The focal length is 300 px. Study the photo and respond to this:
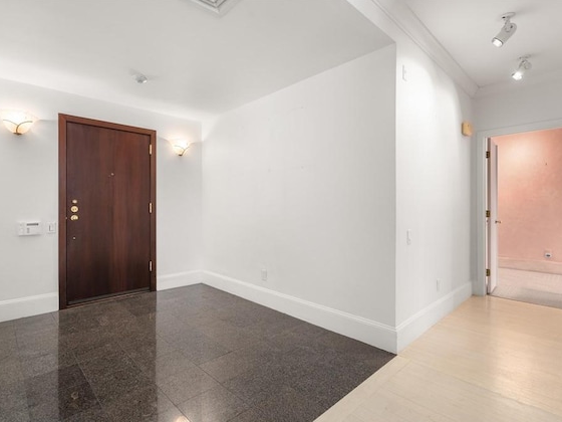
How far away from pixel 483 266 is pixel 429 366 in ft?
7.92

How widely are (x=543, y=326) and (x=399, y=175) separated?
229 centimetres

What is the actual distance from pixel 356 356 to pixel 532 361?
1.38 meters

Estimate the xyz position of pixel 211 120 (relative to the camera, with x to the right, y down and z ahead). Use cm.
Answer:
(-110, -144, 471)

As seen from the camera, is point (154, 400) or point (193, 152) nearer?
point (154, 400)

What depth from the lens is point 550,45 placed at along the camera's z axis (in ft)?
9.78

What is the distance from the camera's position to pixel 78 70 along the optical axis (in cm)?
307

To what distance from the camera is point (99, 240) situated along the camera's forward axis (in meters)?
3.84

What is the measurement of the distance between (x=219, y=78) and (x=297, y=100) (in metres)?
0.89

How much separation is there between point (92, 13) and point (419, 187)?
3077mm

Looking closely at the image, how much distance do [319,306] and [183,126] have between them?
134 inches

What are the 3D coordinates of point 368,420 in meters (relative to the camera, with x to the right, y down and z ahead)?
(0.51, 1.21, 1.74)

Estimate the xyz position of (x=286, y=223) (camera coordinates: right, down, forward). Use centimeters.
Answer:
(6, 14, 346)

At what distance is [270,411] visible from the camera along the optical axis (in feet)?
5.92

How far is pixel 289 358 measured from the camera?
7.98 ft

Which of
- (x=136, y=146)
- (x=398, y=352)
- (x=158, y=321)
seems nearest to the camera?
(x=398, y=352)

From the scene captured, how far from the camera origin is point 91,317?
331 centimetres

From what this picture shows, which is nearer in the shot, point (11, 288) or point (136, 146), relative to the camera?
point (11, 288)

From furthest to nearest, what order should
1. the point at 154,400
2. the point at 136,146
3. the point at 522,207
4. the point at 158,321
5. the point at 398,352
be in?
the point at 522,207 > the point at 136,146 > the point at 158,321 > the point at 398,352 > the point at 154,400

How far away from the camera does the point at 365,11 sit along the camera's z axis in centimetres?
214

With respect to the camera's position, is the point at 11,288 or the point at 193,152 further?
the point at 193,152

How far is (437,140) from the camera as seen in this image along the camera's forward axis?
128 inches

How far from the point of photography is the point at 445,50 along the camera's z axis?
10.2ft
